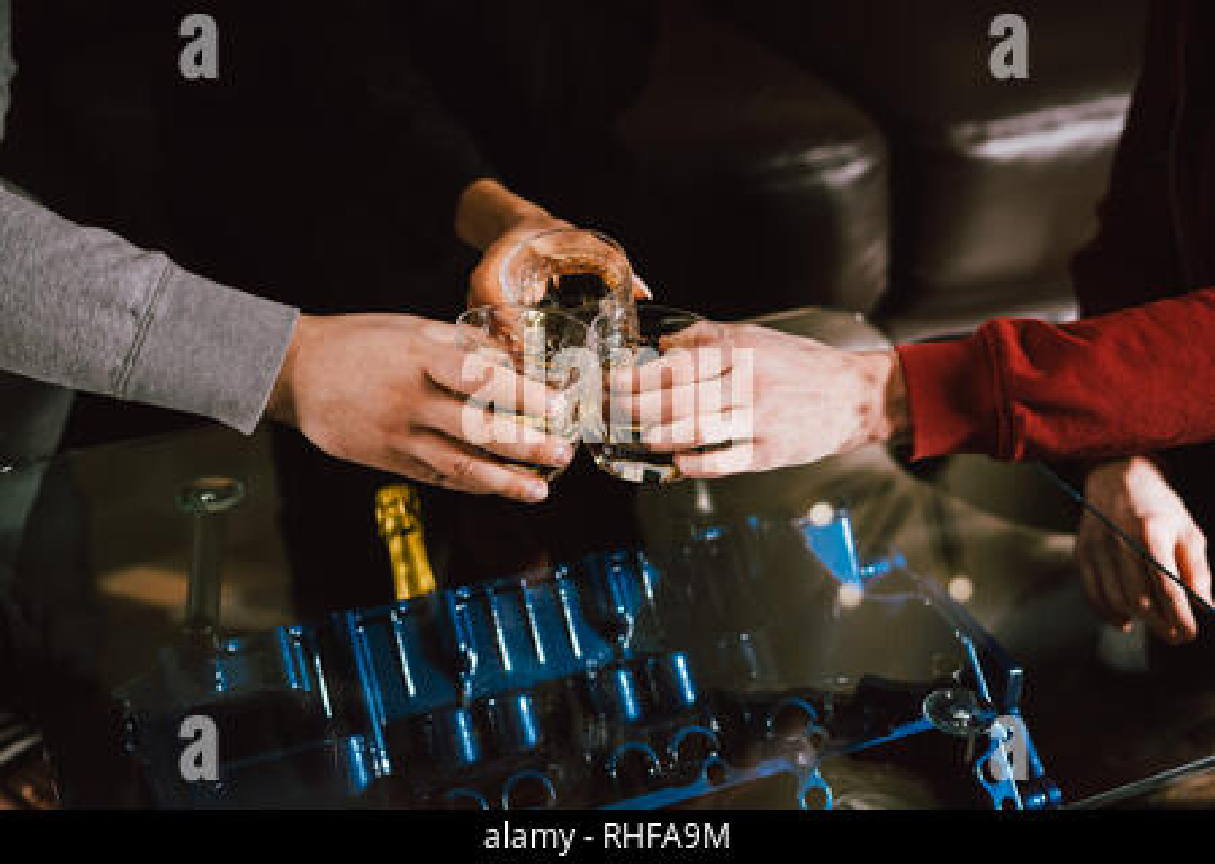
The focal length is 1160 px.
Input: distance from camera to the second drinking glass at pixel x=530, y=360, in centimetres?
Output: 58.1
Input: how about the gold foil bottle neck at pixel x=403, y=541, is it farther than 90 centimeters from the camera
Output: No.
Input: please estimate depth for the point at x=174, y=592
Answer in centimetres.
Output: 67.7
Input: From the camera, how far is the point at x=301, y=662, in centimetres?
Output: 63.7
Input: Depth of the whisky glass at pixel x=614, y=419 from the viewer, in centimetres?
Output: 58.0
